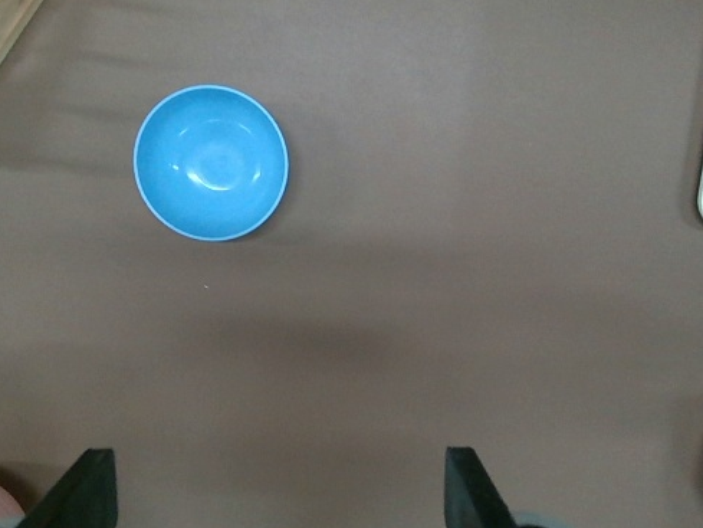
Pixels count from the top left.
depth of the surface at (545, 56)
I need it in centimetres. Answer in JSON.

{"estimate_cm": 52.3}

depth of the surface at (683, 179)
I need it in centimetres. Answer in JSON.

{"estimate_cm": 55.7}

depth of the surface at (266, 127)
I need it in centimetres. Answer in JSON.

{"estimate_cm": 48.6}

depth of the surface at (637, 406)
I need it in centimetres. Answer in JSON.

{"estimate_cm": 60.7}

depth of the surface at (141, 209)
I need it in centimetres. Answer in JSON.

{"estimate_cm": 52.8}

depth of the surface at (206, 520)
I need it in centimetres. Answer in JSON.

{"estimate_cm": 60.5}

